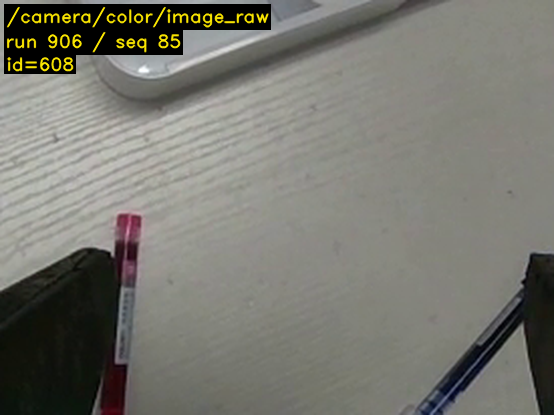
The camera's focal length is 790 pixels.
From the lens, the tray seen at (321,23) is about 31.5 centimeters away.
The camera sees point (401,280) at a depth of 35.3 centimeters.
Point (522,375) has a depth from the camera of 36.3 centimeters.
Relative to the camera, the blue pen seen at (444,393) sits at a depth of 35.0 centimeters.
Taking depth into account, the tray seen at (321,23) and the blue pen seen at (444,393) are 17.0 centimeters apart.
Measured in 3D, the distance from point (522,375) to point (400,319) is 6.7 centimeters.
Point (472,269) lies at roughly 36.1 centimeters from the camera.
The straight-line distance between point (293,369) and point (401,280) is 6.2 centimeters.
